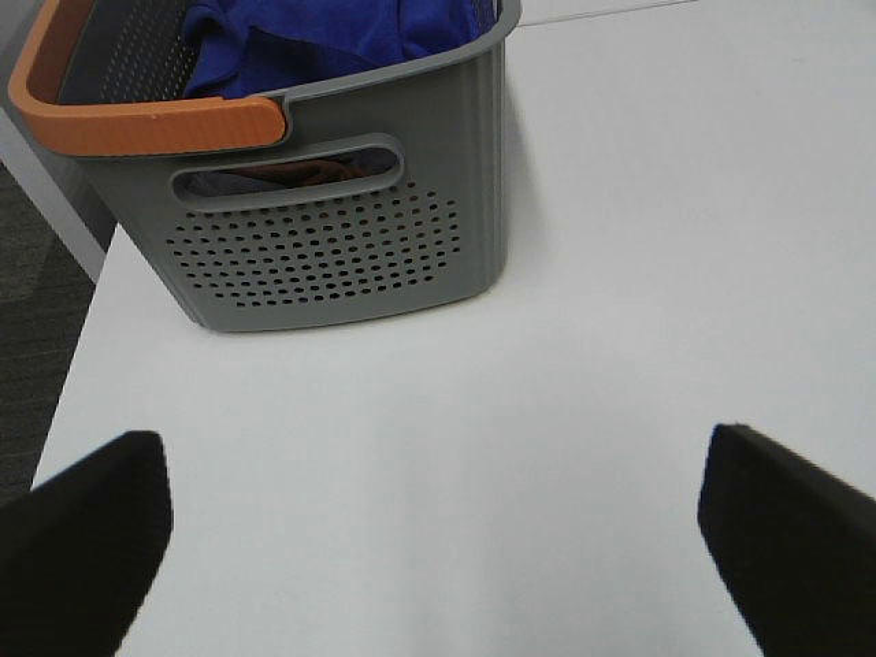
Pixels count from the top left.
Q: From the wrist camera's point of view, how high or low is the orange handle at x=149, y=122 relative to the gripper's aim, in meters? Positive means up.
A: 0.038
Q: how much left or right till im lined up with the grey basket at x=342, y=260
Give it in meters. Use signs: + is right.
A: -0.051
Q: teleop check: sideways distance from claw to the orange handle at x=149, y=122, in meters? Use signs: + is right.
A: -0.127
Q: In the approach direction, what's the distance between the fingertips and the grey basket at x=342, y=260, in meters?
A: 0.285
